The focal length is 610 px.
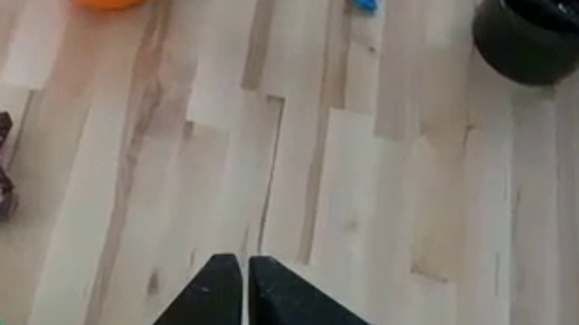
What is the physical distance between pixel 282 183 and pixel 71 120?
0.199 metres

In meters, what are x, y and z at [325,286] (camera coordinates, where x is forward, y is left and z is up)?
(0.522, -0.029, -0.105)

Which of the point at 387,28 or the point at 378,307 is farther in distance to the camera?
the point at 387,28

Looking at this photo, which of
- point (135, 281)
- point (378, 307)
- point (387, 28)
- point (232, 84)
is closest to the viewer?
point (135, 281)

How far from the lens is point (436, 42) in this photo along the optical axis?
64.1cm

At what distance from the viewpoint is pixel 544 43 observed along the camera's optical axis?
57.0cm

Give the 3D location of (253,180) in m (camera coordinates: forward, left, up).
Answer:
(0.542, 0.034, -0.016)

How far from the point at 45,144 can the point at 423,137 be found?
1.144 ft

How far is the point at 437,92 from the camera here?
61.9 centimetres

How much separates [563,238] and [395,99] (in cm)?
19.4

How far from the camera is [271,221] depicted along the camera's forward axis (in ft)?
1.746

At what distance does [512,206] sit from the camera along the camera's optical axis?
590 mm

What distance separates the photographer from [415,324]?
0.528 m

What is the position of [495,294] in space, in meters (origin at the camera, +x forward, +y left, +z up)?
(0.555, -0.175, -0.114)

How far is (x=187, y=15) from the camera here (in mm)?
590

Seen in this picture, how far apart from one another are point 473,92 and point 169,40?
301 millimetres

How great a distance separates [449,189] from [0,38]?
0.440 meters

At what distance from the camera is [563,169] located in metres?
0.617

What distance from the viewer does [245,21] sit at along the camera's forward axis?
60.2 centimetres

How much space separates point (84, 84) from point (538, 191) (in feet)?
1.417

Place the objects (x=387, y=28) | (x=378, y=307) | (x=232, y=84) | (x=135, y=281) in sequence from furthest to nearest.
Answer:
1. (x=387, y=28)
2. (x=232, y=84)
3. (x=378, y=307)
4. (x=135, y=281)

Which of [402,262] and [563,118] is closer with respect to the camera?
[402,262]

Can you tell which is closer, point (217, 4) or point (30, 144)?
point (30, 144)
